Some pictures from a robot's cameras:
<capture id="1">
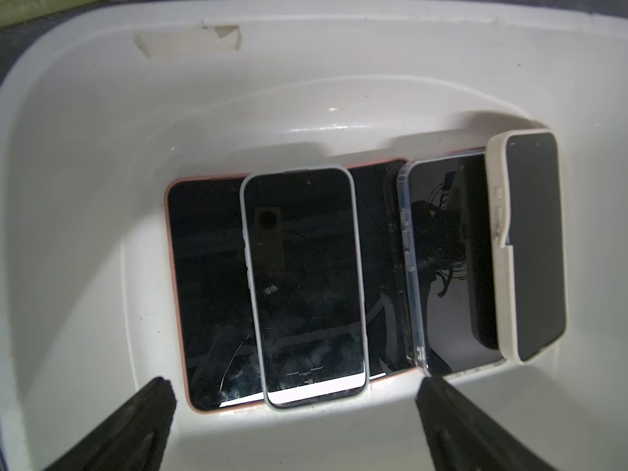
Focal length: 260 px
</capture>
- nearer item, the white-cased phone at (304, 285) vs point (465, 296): The white-cased phone at (304, 285)
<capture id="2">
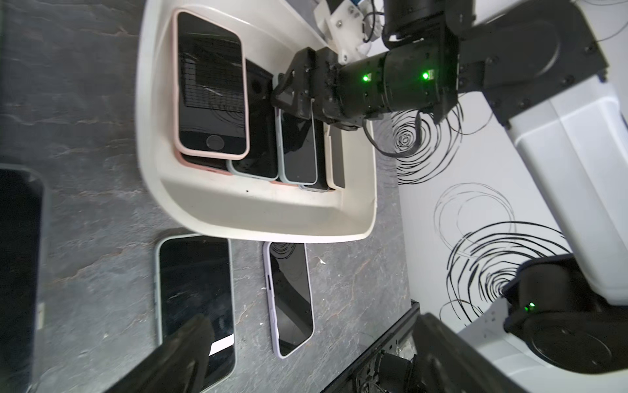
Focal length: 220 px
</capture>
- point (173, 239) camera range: 8.6 inches
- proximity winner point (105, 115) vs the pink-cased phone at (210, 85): Point (105, 115)
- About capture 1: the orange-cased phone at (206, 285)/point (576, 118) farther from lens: Point (576, 118)
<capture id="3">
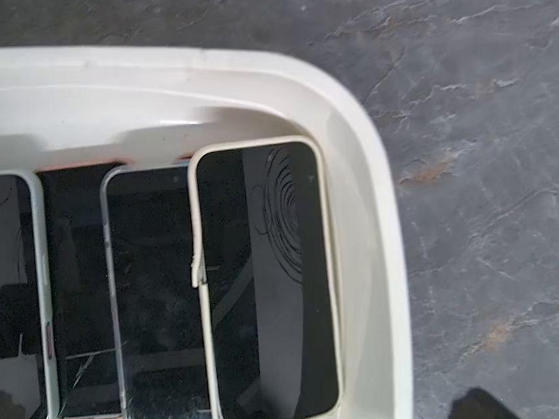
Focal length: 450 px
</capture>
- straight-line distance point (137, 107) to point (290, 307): 5.5 inches
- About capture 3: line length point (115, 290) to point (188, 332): 1.9 inches
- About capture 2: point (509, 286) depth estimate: 11.2 inches
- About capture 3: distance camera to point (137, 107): 10.1 inches
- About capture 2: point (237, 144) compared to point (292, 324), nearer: Point (237, 144)
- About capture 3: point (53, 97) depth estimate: 9.5 inches
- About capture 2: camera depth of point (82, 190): 7.1 inches
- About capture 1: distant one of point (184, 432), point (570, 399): Point (570, 399)
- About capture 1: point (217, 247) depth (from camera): 6.3 inches
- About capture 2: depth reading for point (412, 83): 7.7 inches
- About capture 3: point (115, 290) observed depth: 10.3 inches
